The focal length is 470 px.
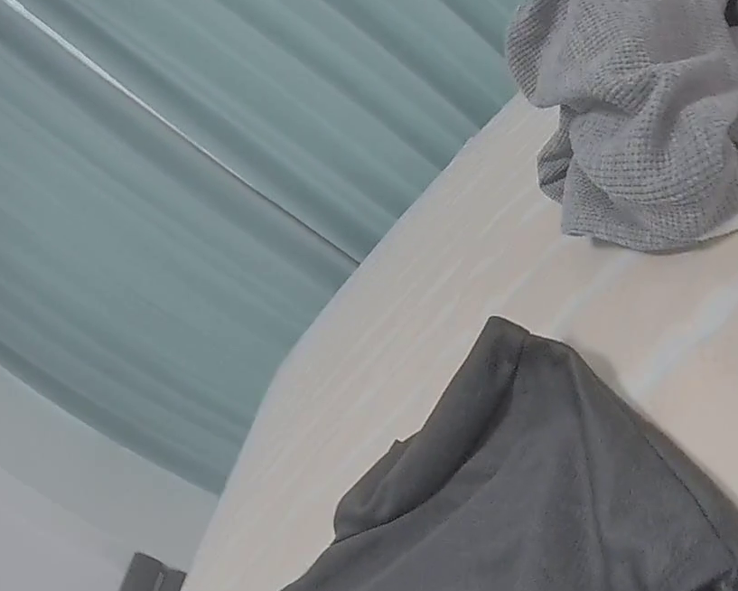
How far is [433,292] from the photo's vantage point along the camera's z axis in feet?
1.566

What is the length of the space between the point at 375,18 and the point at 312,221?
65.0cm

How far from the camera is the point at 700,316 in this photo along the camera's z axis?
5.59 inches

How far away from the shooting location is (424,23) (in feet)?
4.112

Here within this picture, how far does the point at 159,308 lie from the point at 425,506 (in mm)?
1940

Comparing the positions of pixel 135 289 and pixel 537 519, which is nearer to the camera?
pixel 537 519

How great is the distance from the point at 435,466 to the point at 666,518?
12.0cm

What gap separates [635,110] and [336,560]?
27.3 centimetres

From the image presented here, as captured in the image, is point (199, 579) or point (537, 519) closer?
point (537, 519)

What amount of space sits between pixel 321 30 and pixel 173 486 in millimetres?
2198

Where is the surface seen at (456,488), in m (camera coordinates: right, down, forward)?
(0.036, 0.086, 0.197)

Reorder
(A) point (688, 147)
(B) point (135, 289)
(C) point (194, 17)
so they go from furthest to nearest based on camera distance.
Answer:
1. (B) point (135, 289)
2. (C) point (194, 17)
3. (A) point (688, 147)

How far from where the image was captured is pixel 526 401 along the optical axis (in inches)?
7.26

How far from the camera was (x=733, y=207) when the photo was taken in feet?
0.481

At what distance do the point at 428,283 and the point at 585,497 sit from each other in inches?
15.69

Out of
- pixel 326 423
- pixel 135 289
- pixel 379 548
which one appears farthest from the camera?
pixel 135 289

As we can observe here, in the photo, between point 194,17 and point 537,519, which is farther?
point 194,17

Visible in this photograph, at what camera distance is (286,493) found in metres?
0.515

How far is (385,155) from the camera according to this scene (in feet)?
4.769

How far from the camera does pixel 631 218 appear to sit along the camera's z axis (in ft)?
0.624

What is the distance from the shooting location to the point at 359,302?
89.3cm

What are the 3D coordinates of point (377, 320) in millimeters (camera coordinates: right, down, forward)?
(10, 32, 638)

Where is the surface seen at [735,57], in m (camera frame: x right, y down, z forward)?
(0.179, -0.138, 0.187)
